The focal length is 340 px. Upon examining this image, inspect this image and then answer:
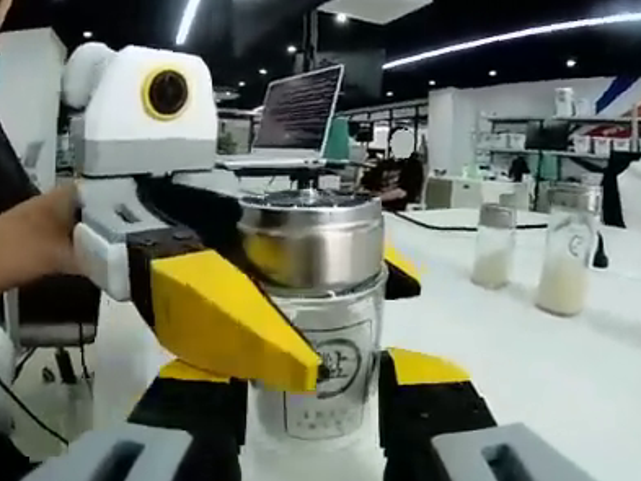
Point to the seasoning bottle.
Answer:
(313, 335)

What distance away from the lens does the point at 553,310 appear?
10.53 inches

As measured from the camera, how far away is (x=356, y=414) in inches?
4.06

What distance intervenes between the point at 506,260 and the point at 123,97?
0.372 meters

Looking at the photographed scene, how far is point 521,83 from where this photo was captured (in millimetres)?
4427

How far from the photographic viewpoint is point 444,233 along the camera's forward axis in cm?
63.5

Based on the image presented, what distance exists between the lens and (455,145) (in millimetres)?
5024

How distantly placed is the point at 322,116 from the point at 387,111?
17.075 feet

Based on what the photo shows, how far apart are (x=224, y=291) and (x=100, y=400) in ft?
0.444

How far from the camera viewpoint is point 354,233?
9.1 centimetres

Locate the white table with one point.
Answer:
[610,408]

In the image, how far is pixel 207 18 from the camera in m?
3.742

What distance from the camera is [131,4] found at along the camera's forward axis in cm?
307.9

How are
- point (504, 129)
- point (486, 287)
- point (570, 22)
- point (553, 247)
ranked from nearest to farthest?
point (553, 247) < point (486, 287) < point (570, 22) < point (504, 129)

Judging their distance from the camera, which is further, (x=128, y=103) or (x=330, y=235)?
(x=128, y=103)

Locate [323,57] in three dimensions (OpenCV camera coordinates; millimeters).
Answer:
(25, -1139, 1942)

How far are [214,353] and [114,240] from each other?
0.049 m

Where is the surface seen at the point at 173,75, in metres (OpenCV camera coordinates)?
(-0.069, -0.075, 0.136)

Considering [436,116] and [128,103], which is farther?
[436,116]
